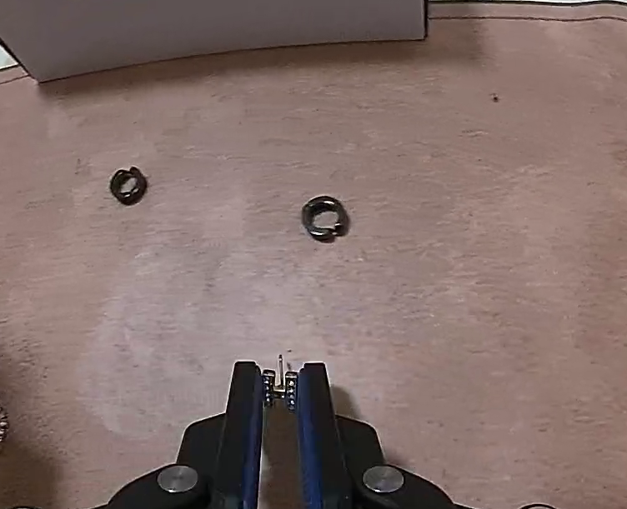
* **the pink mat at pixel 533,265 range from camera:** 13.7 centimeters
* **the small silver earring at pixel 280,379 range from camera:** 13.5 centimeters
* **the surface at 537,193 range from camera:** 14.5 centimeters
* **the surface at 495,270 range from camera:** 13.8 centimeters
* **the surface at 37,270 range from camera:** 16.2 centimeters
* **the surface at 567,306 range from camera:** 13.0 centimeters
